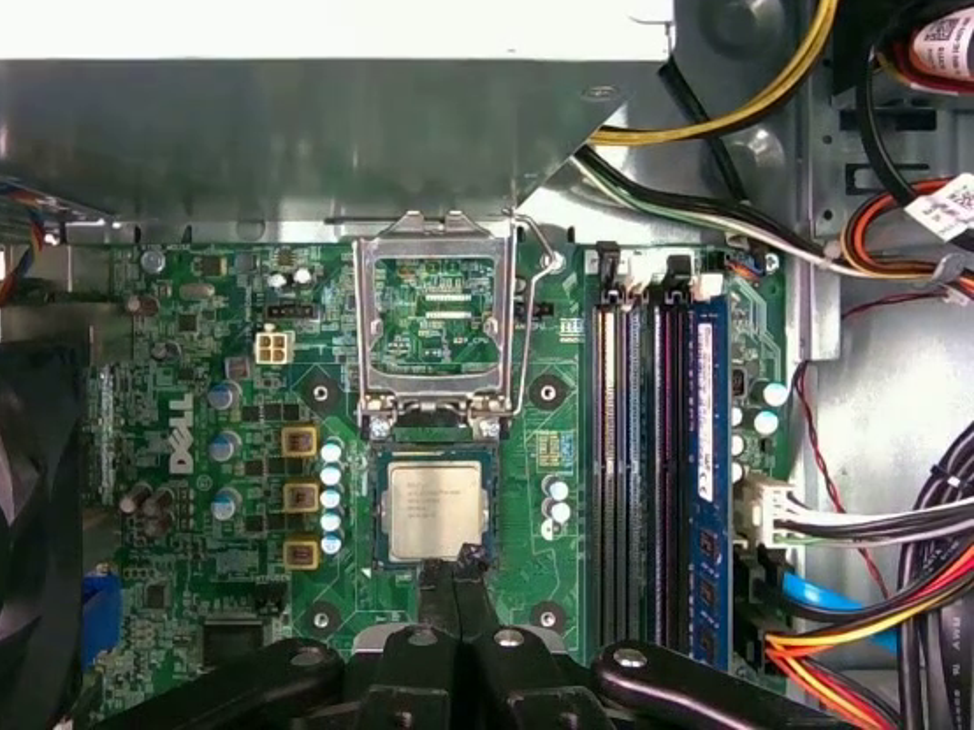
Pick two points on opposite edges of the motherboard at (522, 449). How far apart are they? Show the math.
Real size ≈ 22.6 cm
Endpoints: (91, 480), (780, 431)
Apparent size = √((780 - 91)² + (480 - 431)²) = 691 px
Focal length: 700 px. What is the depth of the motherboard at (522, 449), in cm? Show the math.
Depth = focal length × real size / apparent size = 700 × 22.6 / 691 = 22.9 cm
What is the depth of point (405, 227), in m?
0.203
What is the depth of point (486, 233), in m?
0.203
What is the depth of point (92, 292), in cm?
21.7
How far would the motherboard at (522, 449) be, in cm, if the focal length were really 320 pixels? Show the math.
Depth = focal length × real size / apparent size = 320 × 22.6 / 691 = 10.5 cm
